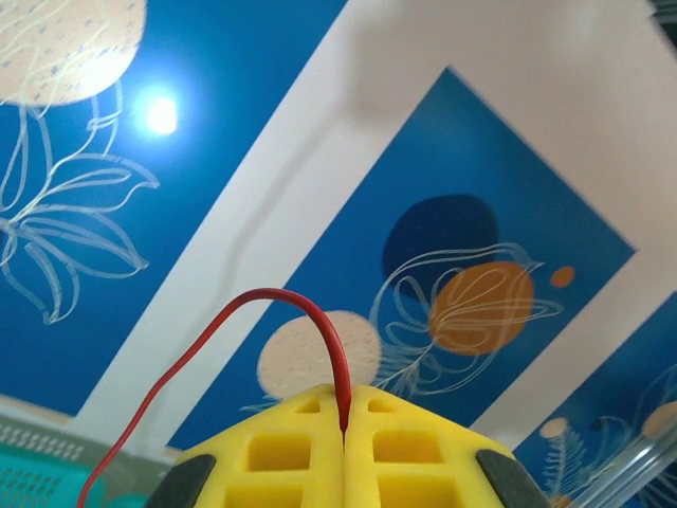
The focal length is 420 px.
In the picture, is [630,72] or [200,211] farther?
[630,72]

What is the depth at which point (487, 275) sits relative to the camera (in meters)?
0.572

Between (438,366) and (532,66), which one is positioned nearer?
(532,66)

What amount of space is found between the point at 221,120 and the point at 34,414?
44.2cm

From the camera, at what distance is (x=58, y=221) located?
1.415ft

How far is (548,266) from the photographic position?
1.926 ft

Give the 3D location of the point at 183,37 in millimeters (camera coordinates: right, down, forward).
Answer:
(-146, -202, 386)

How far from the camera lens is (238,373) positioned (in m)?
0.556

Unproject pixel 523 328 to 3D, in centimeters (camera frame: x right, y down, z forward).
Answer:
(27.8, 11.4, 62.6)

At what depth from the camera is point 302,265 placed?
0.509m

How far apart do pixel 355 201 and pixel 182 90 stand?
0.709ft

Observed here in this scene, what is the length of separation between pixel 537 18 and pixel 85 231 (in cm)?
53.8

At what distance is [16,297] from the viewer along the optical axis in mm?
455

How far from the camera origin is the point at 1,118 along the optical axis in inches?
15.09

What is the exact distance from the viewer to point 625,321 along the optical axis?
0.664 metres

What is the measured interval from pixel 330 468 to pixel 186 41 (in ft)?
1.394

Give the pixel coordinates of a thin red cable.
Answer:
(280,294)

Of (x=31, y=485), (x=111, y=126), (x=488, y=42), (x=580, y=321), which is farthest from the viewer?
(x=580, y=321)
